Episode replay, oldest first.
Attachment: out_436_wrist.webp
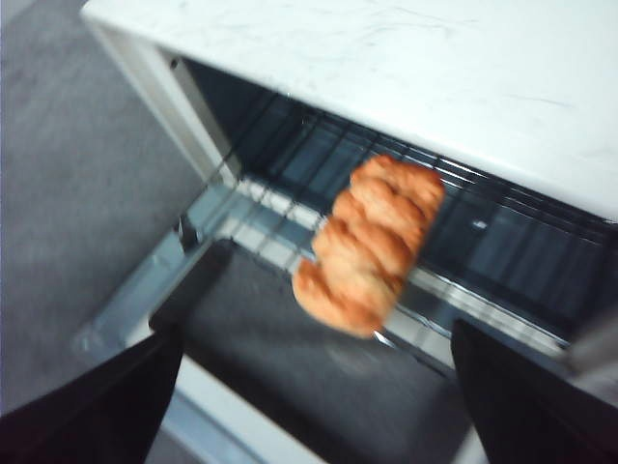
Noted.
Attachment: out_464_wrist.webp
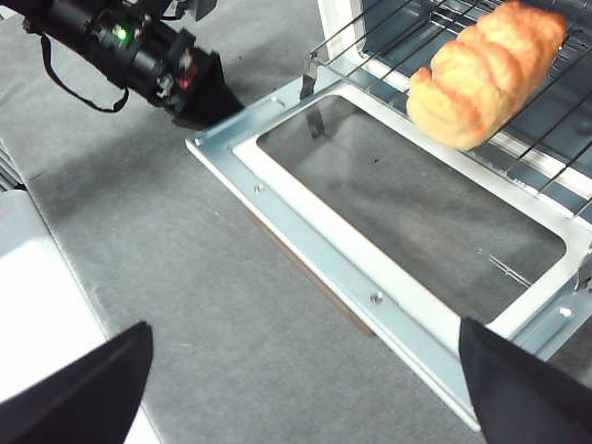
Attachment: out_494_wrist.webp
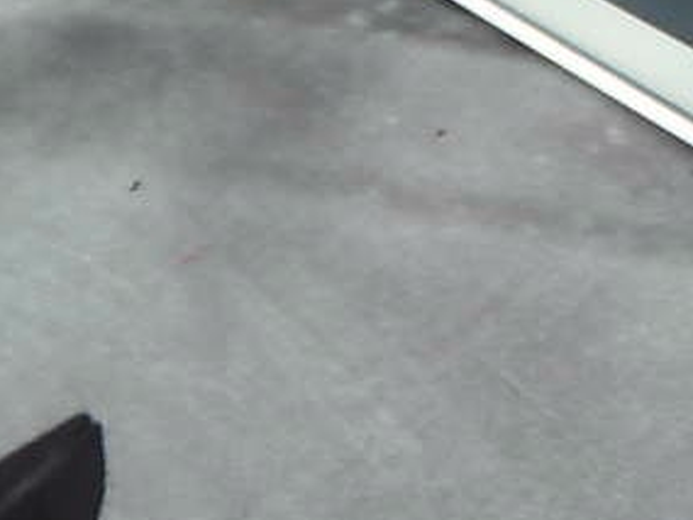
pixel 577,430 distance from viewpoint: 355 mm
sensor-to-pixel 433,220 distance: 411 mm
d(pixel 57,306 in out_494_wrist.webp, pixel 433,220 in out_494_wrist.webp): 144 mm
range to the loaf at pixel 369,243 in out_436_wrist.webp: 223 mm
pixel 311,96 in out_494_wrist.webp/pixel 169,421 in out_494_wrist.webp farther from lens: pixel 311,96 in out_494_wrist.webp
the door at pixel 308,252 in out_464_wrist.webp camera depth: 315 mm
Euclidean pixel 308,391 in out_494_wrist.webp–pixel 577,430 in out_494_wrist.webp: 92 mm
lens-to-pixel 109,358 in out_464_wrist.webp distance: 101 mm
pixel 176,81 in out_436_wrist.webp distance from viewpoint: 250 mm
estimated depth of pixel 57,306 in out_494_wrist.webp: 425 mm
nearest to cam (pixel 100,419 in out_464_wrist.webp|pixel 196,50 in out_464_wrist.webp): pixel 100,419 in out_464_wrist.webp
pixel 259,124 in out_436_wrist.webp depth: 336 mm
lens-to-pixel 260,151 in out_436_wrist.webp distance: 349 mm
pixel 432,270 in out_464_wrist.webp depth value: 356 mm
